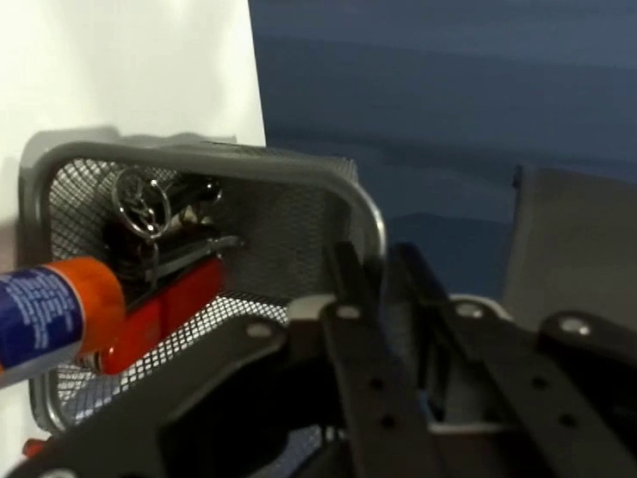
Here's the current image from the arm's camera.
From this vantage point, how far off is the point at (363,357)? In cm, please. It's about 10.7cm away.
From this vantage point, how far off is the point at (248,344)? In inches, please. Roughly 4.5in from the viewpoint.
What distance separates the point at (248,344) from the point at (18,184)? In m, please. My estimate is 0.093m.
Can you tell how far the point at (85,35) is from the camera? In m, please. Estimated at 0.182m.
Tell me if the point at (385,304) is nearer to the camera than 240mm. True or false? true
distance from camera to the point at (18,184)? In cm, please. Estimated at 16.7cm.
